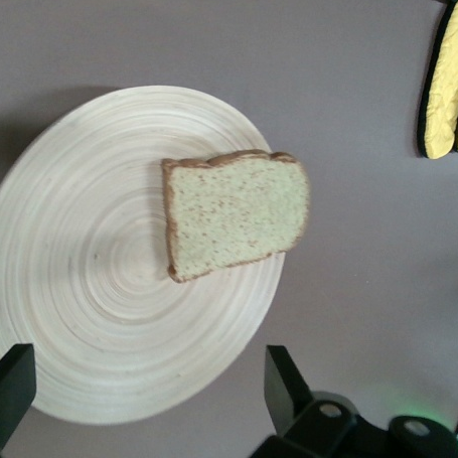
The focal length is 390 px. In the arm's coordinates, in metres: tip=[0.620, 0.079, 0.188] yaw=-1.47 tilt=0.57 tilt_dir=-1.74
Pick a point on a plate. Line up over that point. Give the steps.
Plate: at (73, 282)
Where the gripper would land: (47, 259)
Offset right in the image: about 0.021 m
Offset up in the image: about -0.026 m
Image right, in the arm's axes = (cos(yaw), sin(yaw)) = (cos(-1.47), sin(-1.47)) = (0.101, -0.995)
Image up, in the arm's axes = (-sin(yaw), cos(yaw)) = (0.995, 0.101)
Move = offset right * image right + offset up * image up = 0.021 * (0.101, -0.995) + (-0.026) * (0.995, 0.101) = (-0.024, -0.024) m
Goal = tip + move = (0.620, 0.079) + (-0.024, -0.024) = (0.596, 0.055) m
Distance to move = sqrt((-0.024)^2 + (-0.024)^2) = 0.034 m
Lined up before the move (within 0.02 m)? 0.034 >= 0.02, so no
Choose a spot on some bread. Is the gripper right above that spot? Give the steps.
Bread: at (237, 206)
Where the gripper would land: (47, 259)
Offset right in the image: about 0.169 m
Offset up in the image: about 0.026 m
Image right, in the arm's axes = (cos(yaw), sin(yaw)) = (cos(-1.47), sin(-1.47)) = (0.101, -0.995)
Image up, in the arm's axes = (-sin(yaw), cos(yaw)) = (0.995, 0.101)
Move = offset right * image right + offset up * image up = 0.169 * (0.101, -0.995) + 0.026 * (0.995, 0.101) = (0.043, -0.166) m
Goal = tip + move = (0.620, 0.079) + (0.043, -0.166) = (0.663, -0.087) m
Distance to move = sqrt(0.043^2 + (-0.166)^2) = 0.171 m
Lined up (within 0.02 m)? 0.171 >= 0.02, so no
